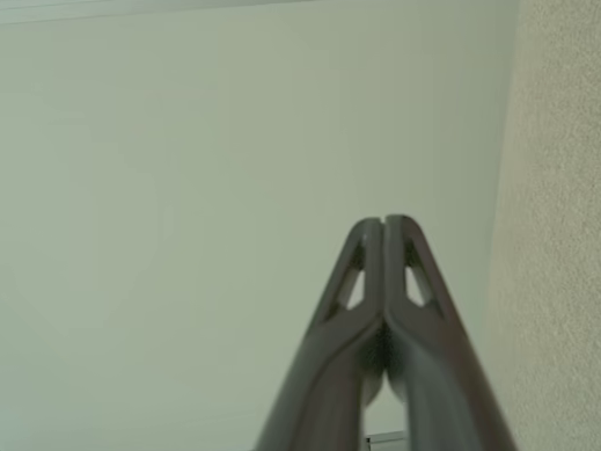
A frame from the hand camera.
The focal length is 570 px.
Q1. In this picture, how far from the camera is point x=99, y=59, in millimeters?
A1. 767

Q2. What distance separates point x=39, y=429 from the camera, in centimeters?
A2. 123

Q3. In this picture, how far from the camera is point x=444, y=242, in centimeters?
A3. 96

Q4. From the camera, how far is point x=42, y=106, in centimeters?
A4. 80

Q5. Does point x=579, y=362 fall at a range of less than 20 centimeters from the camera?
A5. no

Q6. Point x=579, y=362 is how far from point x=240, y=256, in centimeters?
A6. 72

